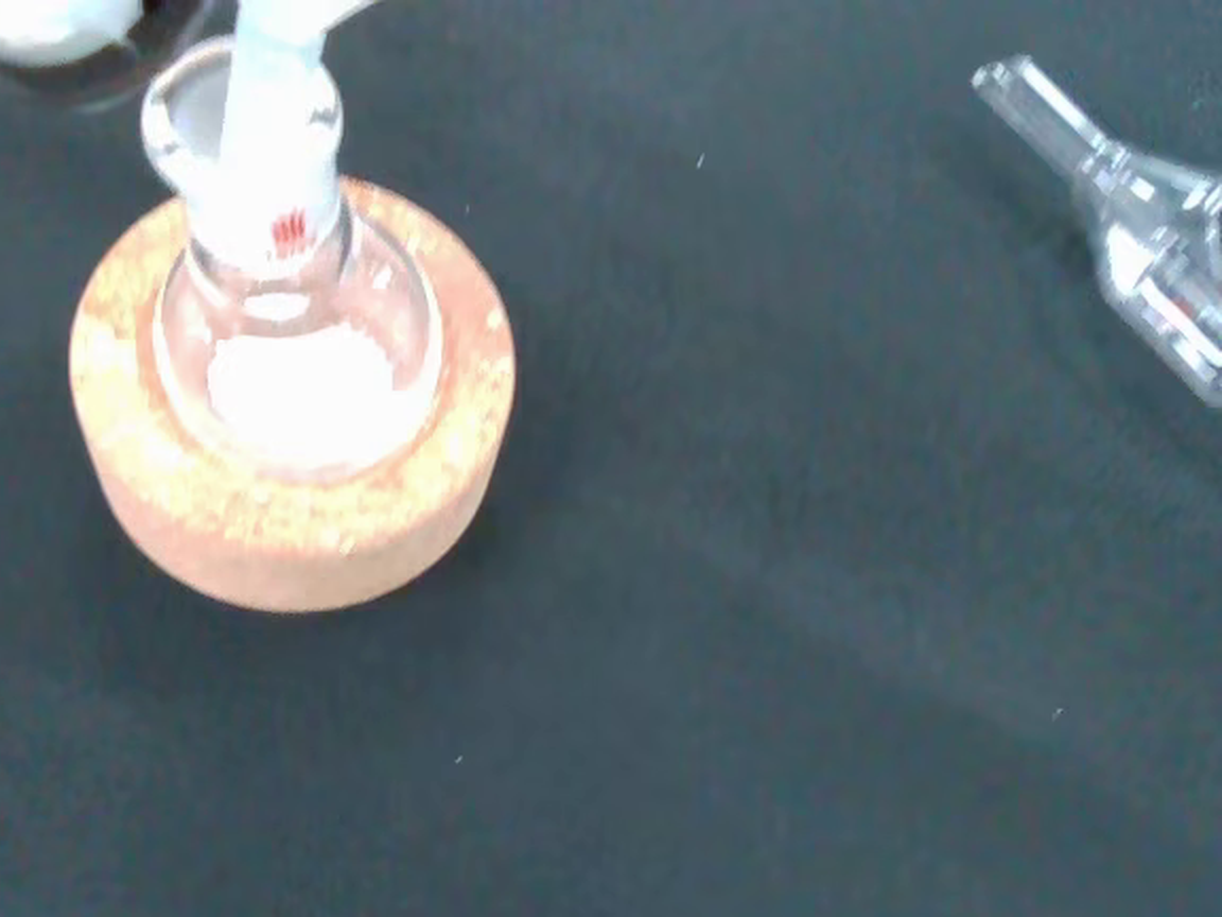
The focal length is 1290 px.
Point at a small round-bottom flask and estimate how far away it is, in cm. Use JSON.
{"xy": [295, 330], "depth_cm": 21.6}
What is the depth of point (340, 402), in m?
0.226
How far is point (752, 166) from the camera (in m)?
0.311
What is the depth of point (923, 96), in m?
0.330
